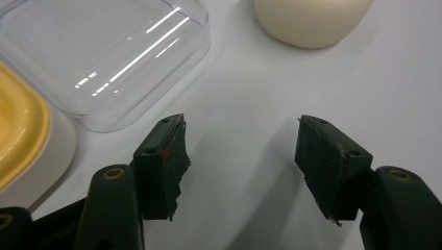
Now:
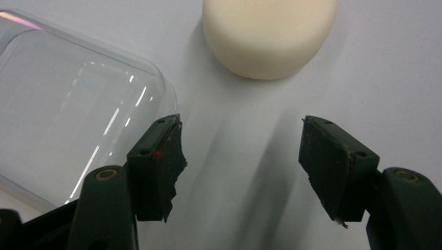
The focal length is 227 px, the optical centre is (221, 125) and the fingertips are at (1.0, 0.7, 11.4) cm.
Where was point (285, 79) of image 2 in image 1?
[321, 50]
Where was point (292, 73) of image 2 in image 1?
[330, 45]
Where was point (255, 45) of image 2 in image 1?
out of view
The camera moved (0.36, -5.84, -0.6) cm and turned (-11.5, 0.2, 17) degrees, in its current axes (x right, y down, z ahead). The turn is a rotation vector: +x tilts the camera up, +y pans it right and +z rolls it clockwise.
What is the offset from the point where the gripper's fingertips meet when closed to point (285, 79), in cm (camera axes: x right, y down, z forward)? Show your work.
Same point in image 1: (321, 50)
Lens distortion: small
Corrected for the turn = (321, 50) rotated by (11.5, -0.2, -17) degrees = (295, -34)
Parallax in y = -34 - 79 = -113 px
Pixels from centre = -34 - 125 = -159 px
Depth = (focal length * move down - pixels from centre * move ahead) / parallax = (227 * (-5.84) - (-159) * (-0.6)) / (-113) = (-1325.68 - 95.4) / (-113) = -1421.08 / (-113) = 12.6 cm
Right of the camera = (x - centre x) * depth / focal length = (285 - 221) * 12.6 / 227 = 3.6 cm
Down from the camera = (y - centre y) * depth / focal length = (79 - 125) * 12.6 / 227 = -2.6 cm
Offset = (right, down, depth) - fingertips = (3.6, -2.6, 12.6) - (1.0, 0.7, 11.4) = (2.6, -3.3, 1.2) cm
Between the fingers? no
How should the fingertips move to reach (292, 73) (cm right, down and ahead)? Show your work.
Same point in image 1: (330, 45)
Lens distortion: small
Corrected for the turn = (330, 45) rotated by (11.5, -0.2, -17) degrees = (303, -43)
Parallax in y = -43 - 73 = -116 px
Pixels from centre = -43 - 125 = -168 px
Depth = (focal length * move down - pixels from centre * move ahead) / parallax = (227 * (-5.84) - (-168) * (-0.6)) / (-116) = (-1325.68 - 100.8) / (-116) = -1426.48 / (-116) = 12.3 cm
Right of the camera = (x - centre x) * depth / focal length = (292 - 221) * 12.3 / 227 = 3.8 cm
Down from the camera = (y - centre y) * depth / focal length = (73 - 125) * 12.3 / 227 = -2.8 cm
Offset = (right, down, depth) - fingertips = (3.8, -2.8, 12.3) - (1.0, 0.7, 11.4) = (2.8, -3.5, 0.9) cm
Between the fingers? no
